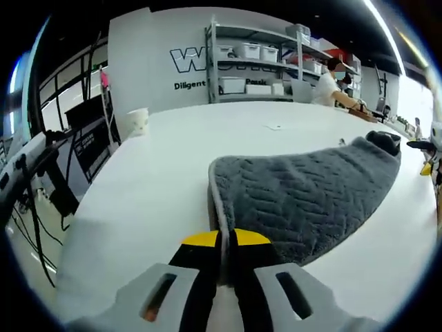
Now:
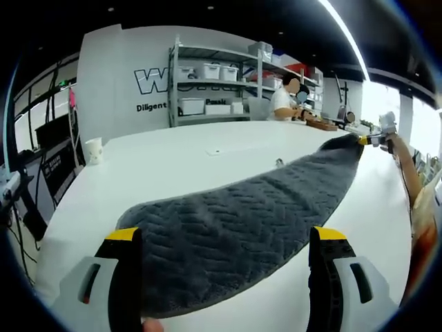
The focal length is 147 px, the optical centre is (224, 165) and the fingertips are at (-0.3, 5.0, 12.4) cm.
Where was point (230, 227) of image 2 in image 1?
[322, 187]
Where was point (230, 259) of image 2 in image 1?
[328, 213]
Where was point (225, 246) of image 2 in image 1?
[322, 202]
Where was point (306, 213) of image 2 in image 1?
[372, 185]
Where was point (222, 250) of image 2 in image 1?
[320, 205]
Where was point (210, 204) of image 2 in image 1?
[298, 165]
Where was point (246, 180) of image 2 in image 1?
[321, 151]
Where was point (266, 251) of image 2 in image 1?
[352, 209]
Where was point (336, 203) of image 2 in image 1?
[391, 183]
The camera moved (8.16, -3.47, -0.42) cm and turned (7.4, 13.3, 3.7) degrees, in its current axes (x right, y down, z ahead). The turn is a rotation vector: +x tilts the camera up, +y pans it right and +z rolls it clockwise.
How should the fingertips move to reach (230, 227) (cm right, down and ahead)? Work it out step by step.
In image 1: (322, 187)
Lens distortion: too large to triangulate
Estimated depth ≈ 17.7 cm
Right of the camera ≈ 0.8 cm
Down from the camera ≈ 8.0 cm
Offset = (right, down, depth) − fingertips = (0.8, 8.0, 17.7) − (-0.3, 5.0, 12.4) = (1.1, 3.0, 5.3) cm
Between the fingers? no
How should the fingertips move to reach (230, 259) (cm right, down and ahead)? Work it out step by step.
In image 1: (328, 213)
Lens distortion: too large to triangulate
Estimated depth ≈ 13.4 cm
Right of the camera ≈ 0.7 cm
Down from the camera ≈ 9.9 cm
Offset = (right, down, depth) − fingertips = (0.7, 9.9, 13.4) − (-0.3, 5.0, 12.4) = (1.0, 4.9, 1.0) cm
Between the fingers? no
